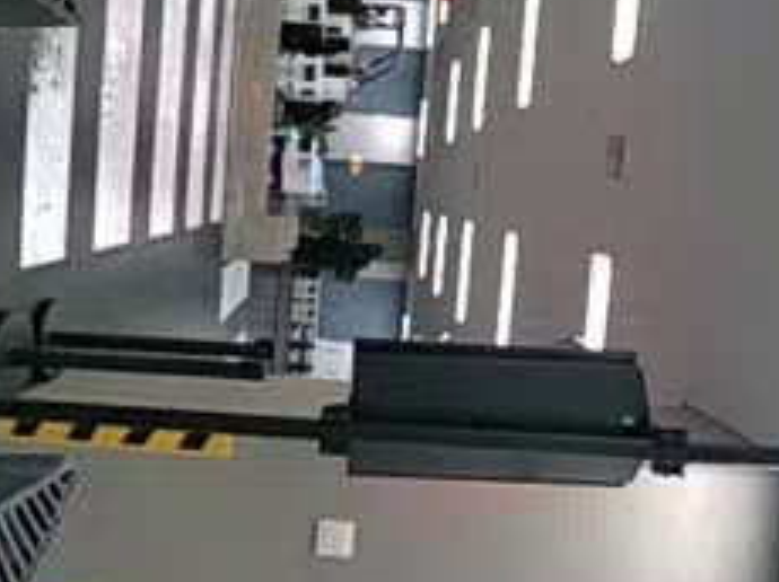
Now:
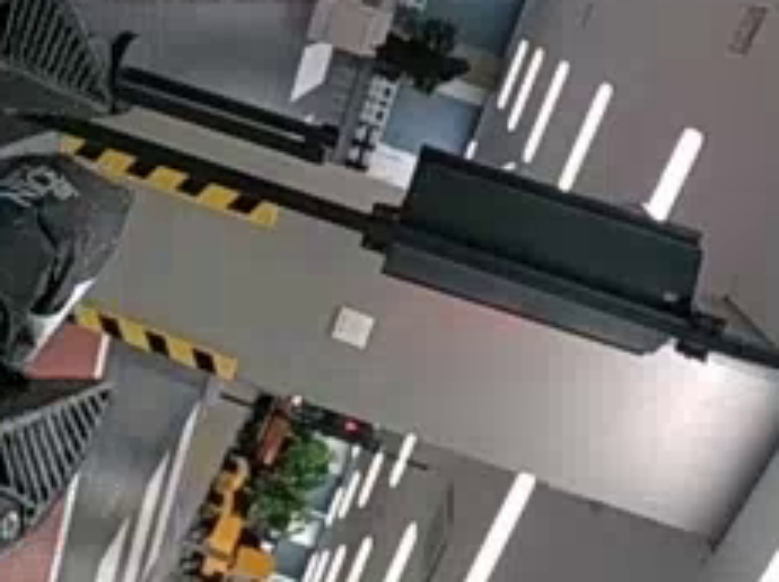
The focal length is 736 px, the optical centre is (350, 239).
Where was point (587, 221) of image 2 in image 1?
[526, 369]
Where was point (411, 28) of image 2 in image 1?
[319, 226]
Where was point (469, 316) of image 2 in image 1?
[447, 494]
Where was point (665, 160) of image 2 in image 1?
[585, 289]
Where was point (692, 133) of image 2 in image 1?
[601, 258]
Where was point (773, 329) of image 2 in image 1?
[739, 424]
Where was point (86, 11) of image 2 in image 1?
[0, 291]
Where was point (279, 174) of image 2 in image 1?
[222, 402]
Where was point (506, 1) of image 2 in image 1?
[399, 181]
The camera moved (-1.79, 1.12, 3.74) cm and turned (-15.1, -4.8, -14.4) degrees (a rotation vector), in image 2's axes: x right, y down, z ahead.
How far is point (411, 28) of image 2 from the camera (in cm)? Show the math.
Same point in image 1: (319, 226)
Lens distortion: small
Without the rotation = (319, 226) rotated by (15.1, 4.8, 14.4) degrees = (410, 29)
Shift in x = 410 − 411 = -1 px, too small to triangulate
Depth by eye ≈ 1148.4 cm
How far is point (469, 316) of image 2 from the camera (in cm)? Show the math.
Same point in image 1: (447, 494)
Lens distortion: small
Without the rotation = (447, 494) rotated by (15.1, 4.8, 14.4) degrees = (463, 317)
Shift in x = 463 − 469 = -6 px, too small to triangulate
Depth by eye ≈ 245.6 cm
